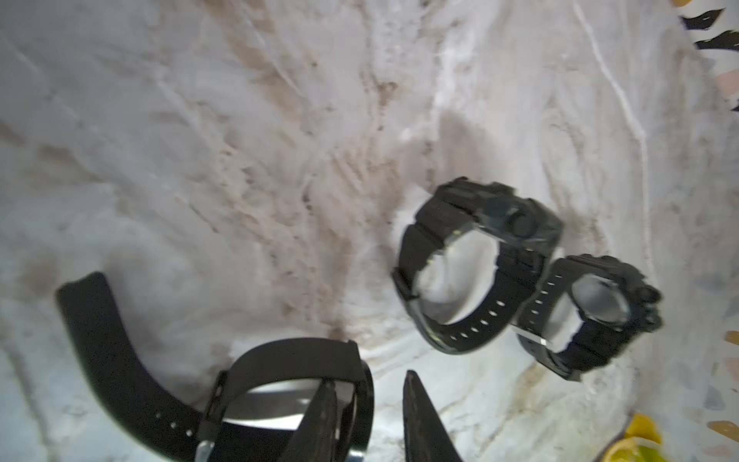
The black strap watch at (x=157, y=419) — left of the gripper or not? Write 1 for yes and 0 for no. 1
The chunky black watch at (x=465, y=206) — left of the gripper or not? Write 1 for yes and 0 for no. 0
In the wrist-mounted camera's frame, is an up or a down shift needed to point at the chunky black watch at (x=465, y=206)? up
